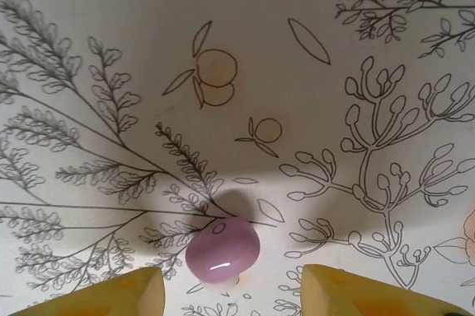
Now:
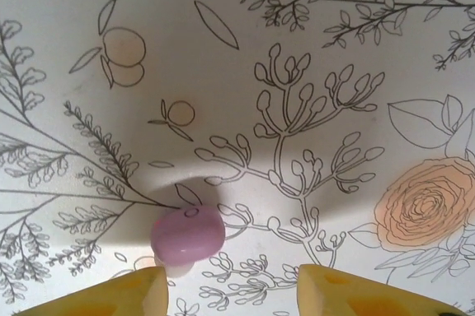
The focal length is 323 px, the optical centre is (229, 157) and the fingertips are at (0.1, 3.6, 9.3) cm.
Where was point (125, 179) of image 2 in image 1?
[209, 196]
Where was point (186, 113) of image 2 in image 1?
[273, 130]
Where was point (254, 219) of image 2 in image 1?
[334, 233]
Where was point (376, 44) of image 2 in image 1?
out of view
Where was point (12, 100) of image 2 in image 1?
[109, 123]
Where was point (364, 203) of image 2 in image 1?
[453, 217]
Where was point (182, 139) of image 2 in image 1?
[268, 155]
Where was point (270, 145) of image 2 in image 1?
[357, 159]
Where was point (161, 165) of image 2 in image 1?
[245, 182]
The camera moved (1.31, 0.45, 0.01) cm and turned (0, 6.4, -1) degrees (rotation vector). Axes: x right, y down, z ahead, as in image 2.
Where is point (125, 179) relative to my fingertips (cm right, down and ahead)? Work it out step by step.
Match in image 1: (209, 196)
Lens distortion: small
With the camera's turn undone = (209, 196) rotated by (0, -6.4, 1) degrees = (172, 196)
Shift in x = 172 − 125 = 47 px
Pixels from centre = 172 − 229 = -57 px
Depth = (focal length × move right − pixels from centre × move ahead) / shift = (323 × 1.31 − (-57) × 0.01) / 47 = (423.13 − (-0.57)) / 47 = 423.7 / 47 = 9.0 cm
Right of the camera = (x − centre x) × depth / focal length = (125 − 229) × 9.0 / 323 = -2.9 cm
Down from the camera = (y − centre y) × depth / focal length = (179 − 157) × 9.0 / 323 = 0.6 cm
Offset = (right, down, depth) − fingertips = (-2.9, 0.6, 9.0) − (0.1, 3.6, 9.3) = (-3.0, -3.0, -0.3) cm
If I closed now, would that point be between the fingertips? no
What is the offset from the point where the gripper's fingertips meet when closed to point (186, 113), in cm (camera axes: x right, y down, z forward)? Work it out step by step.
Match in image 1: (273, 130)
Lens distortion: small
With the camera's turn undone = (273, 130) rotated by (0, -6.4, 1) degrees = (237, 131)
Shift in x = 237 − 186 = 51 px
Pixels from centre = 237 − 229 = 8 px
Depth = (focal length × move right − pixels from centre × move ahead) / shift = (323 × 1.31 − 8 × 0.01) / 51 = (423.13 − 0.08) / 51 = 423.05 / 51 = 8.3 cm
Right of the camera = (x − centre x) × depth / focal length = (186 − 229) × 8.3 / 323 = -1.1 cm
Down from the camera = (y − centre y) × depth / focal length = (113 − 157) × 8.3 / 323 = -1.1 cm
Offset = (right, down, depth) − fingertips = (-1.1, -1.1, 8.3) − (0.1, 3.6, 9.3) = (-1.2, -4.7, -1.0) cm
If I closed now, would that point be between the fingertips? no
